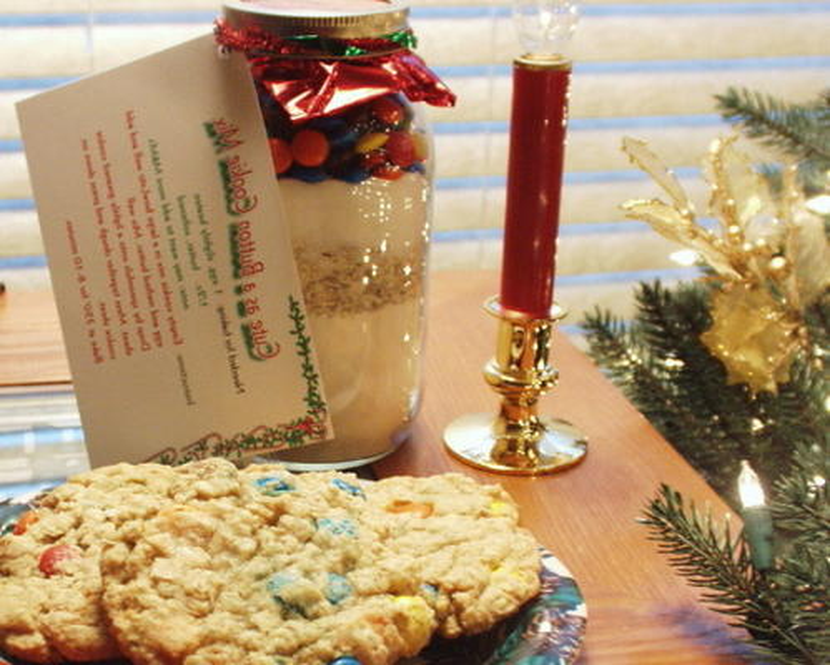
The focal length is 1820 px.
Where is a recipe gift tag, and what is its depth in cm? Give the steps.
Location: (172, 261)
Edges: (125, 65), (218, 454)
Size in the image = sqrt((218 - 125)**2 + (454 - 65)**2) = 400 px
Real size ~ 15.2 cm
Depth = focal length * real size / size in the image = 1820 * 15.2 / 400 = 69.2 cm
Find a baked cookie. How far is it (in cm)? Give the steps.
Location: (459, 547)
Edges: (385, 479), (518, 607)
Size in the image = sqrt((518 - 385)**2 + (607 - 479)**2) = 185 px
Real size ~ 6.3 cm
Depth = focal length * real size / size in the image = 1820 * 6.3 / 185 = 62.0 cm
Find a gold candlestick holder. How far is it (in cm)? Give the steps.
Location: (518, 404)
Edges: (514, 472), (523, 315)
Size in the image = sqrt((523 - 514)**2 + (472 - 315)**2) = 157 px
Real size ~ 6.4 cm
Depth = focal length * real size / size in the image = 1820 * 6.4 / 157 = 74.2 cm
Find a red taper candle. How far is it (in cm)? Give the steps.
Location: (533, 182)
Edges: (526, 311), (543, 55)
Size in the image = sqrt((543 - 526)**2 + (311 - 55)**2) = 257 px
Real size ~ 10.0 cm
Depth = focal length * real size / size in the image = 1820 * 10.0 / 257 = 70.8 cm
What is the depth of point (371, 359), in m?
0.717
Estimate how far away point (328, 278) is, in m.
0.698
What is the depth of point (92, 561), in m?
0.594
